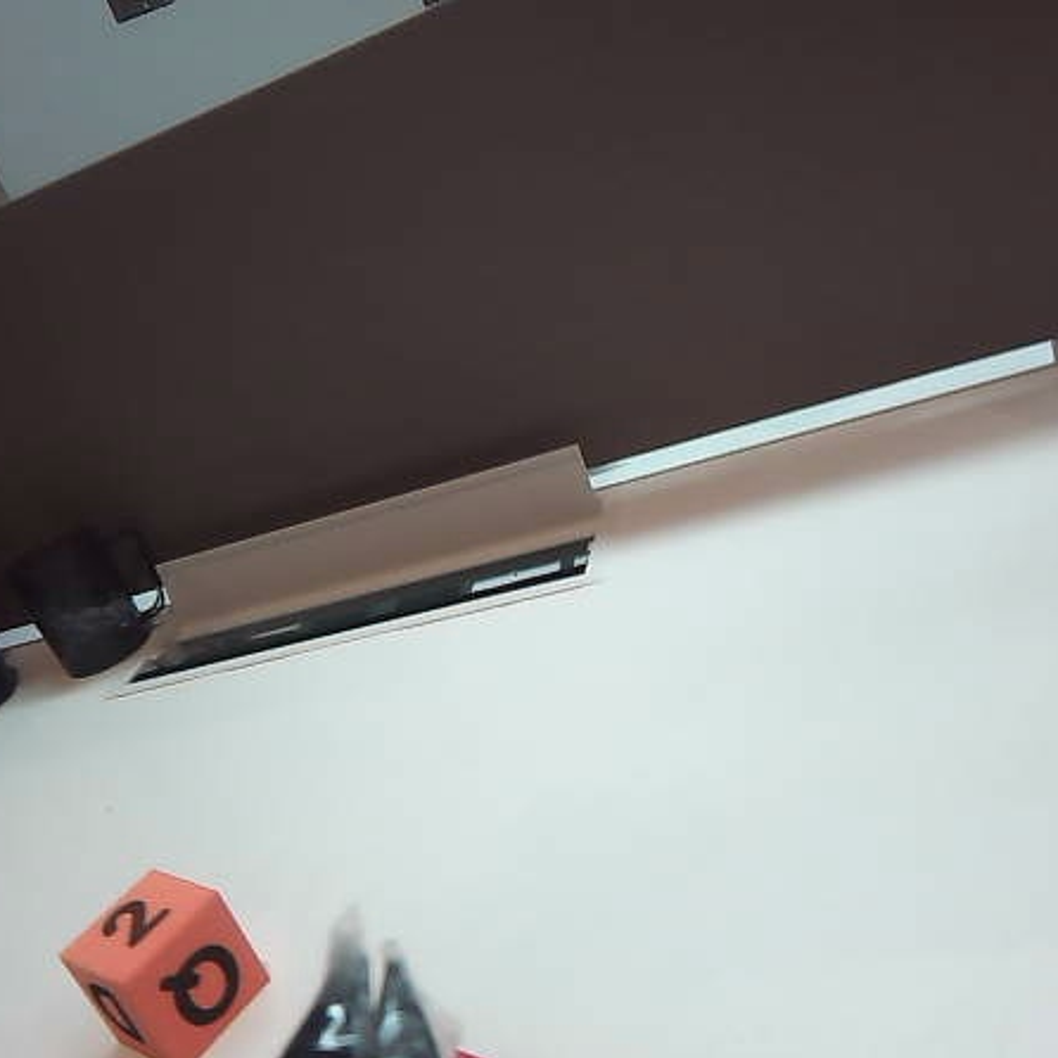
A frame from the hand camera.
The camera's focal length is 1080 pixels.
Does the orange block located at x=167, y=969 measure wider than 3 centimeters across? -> Yes.
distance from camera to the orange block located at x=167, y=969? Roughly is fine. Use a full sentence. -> From the viewpoint of this photo, the orange block located at x=167, y=969 is 43 centimeters away.
